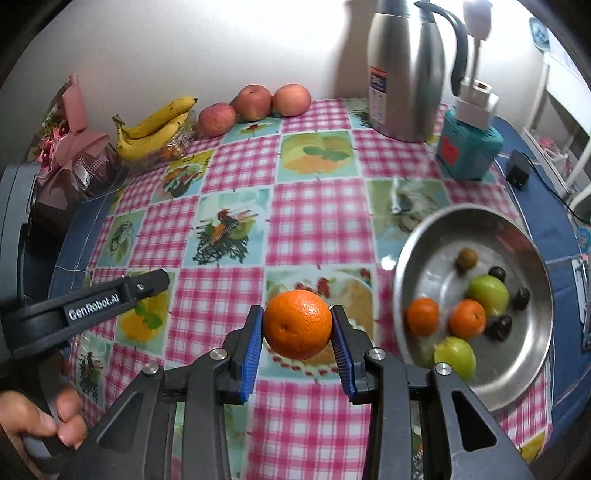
Q: Tell me if the orange at pixel (296,320) is wider than 7.6 centimetres. Yes or no?
A: no
Q: What's the camera depth reading for the green fruit at pixel (485,289)?
A: approximately 16.4 centimetres
Q: Find the distance between the orange at pixel (296,320) and the camera.
A: approximately 9.9 centimetres
